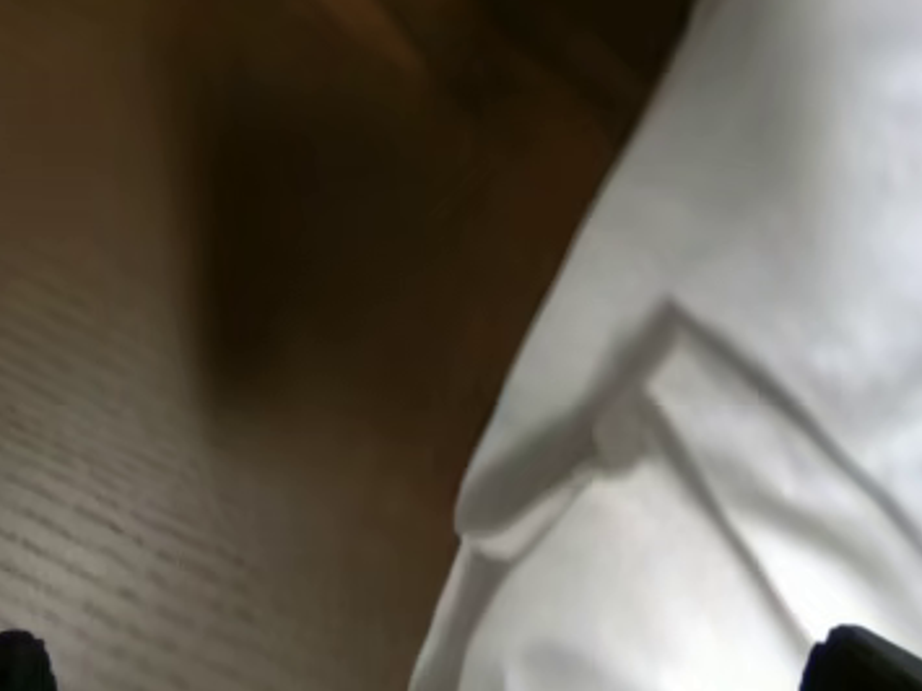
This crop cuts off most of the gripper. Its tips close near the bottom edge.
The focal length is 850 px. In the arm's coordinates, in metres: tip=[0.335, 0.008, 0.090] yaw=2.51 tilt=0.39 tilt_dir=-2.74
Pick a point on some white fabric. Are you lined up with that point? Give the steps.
White fabric: at (879, 414)
Going straight down, the gripper lands at: (336, 469)
Gap right in the picture ≈ 0.140 m
Gap up in the picture ≈ 0.011 m
Picture right, in the arm's axes = (cos(yaw), sin(yaw)) = (cos(2.51), sin(2.51)) = (-0.807, 0.590)
Picture up, in the arm's axes = (-sin(yaw), cos(yaw)) = (-0.590, -0.807)
Move = gap right · picture right + gap up · picture up = 0.140 · (-0.807, 0.590) + 0.011 · (-0.590, -0.807) = (-0.119, 0.074) m
New position = tip + move = (0.335, 0.008) + (-0.119, 0.074) = (0.216, 0.082) m
Length of the move = √((-0.119)² + 0.074²) = 0.140 m
Lined up (within 0.02 m)? 0.140 ≥ 0.02, so no
